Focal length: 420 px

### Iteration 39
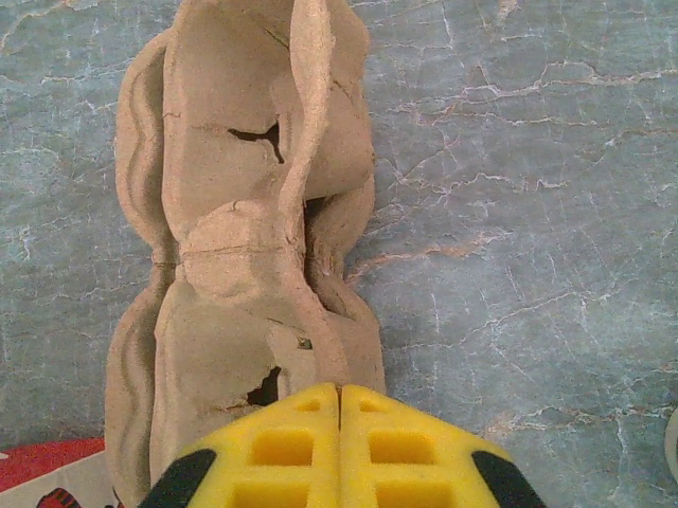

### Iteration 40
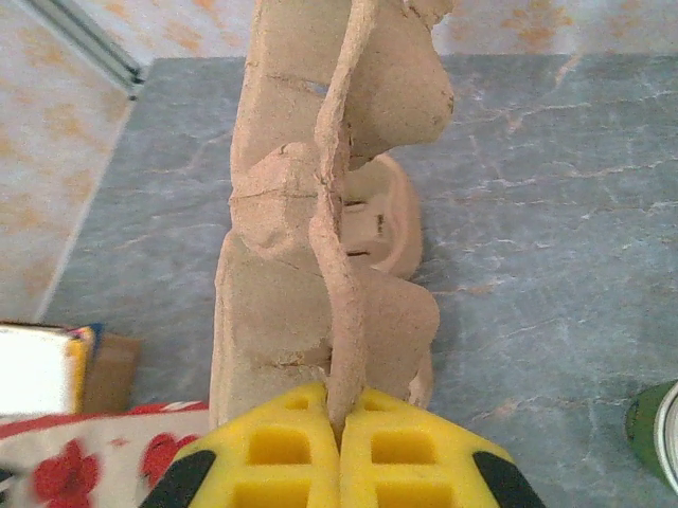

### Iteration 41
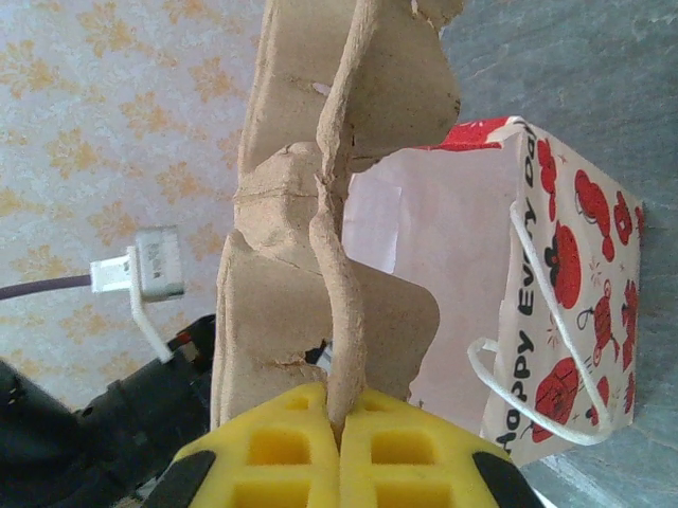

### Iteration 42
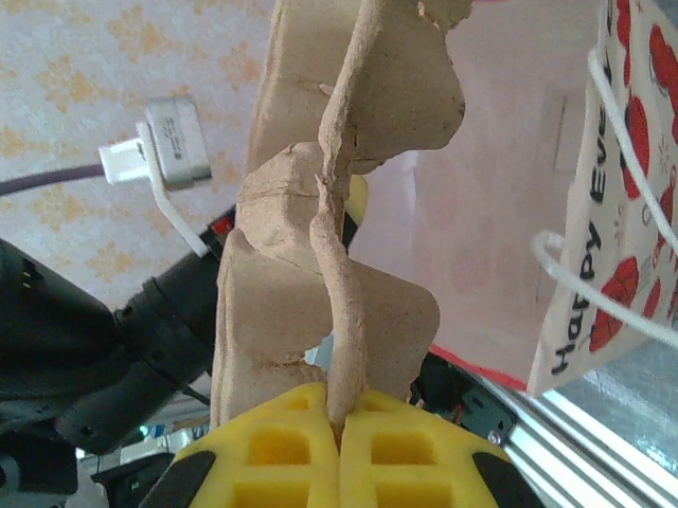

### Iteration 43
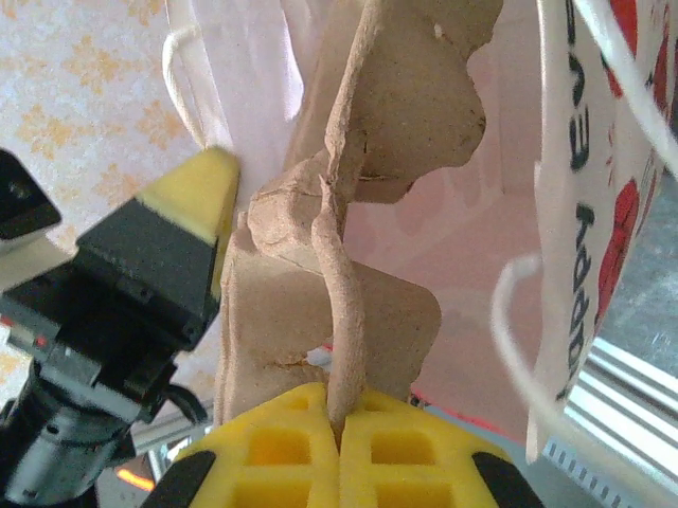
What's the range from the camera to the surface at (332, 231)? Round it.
0.09 m

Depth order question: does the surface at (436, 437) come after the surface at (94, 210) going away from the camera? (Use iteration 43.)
nope

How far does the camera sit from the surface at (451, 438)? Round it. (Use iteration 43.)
0.07 m

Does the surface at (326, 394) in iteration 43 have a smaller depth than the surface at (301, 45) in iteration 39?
yep

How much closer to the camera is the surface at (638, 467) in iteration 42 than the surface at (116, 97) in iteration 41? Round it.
0.12 m

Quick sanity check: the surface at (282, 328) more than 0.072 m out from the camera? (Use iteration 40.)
yep

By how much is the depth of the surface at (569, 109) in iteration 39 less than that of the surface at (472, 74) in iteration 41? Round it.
0.32 m

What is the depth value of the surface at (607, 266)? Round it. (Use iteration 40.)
0.33 m

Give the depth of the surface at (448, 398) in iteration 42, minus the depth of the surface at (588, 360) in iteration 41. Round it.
0.21 m

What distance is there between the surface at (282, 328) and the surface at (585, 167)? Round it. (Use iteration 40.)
0.33 m

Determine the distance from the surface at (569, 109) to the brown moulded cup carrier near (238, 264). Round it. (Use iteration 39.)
0.23 m

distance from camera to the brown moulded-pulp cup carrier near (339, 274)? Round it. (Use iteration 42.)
0.08 m

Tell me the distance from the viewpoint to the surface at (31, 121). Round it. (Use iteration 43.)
0.45 m

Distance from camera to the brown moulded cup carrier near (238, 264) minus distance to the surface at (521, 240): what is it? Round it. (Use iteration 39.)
-0.11 m

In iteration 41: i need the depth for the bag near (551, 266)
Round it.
0.25 m

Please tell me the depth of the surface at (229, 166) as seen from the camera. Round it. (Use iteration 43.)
0.17 m

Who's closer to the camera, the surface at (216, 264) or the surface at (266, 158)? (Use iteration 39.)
the surface at (216, 264)

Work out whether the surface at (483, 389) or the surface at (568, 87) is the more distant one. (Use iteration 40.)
the surface at (568, 87)

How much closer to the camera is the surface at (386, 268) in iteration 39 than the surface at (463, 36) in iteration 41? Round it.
0.35 m

